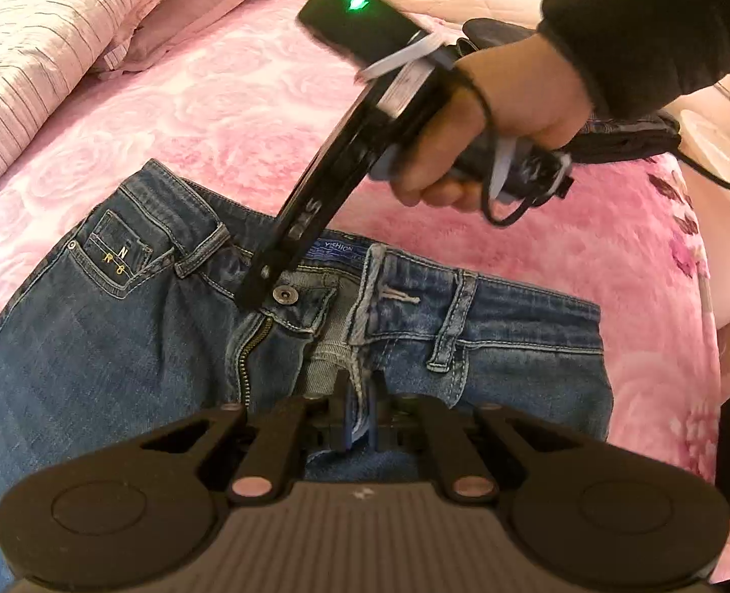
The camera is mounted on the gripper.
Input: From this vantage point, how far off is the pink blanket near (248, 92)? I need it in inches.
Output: 14.0
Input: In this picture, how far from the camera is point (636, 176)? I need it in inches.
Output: 13.4
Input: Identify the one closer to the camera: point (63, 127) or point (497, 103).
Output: point (497, 103)
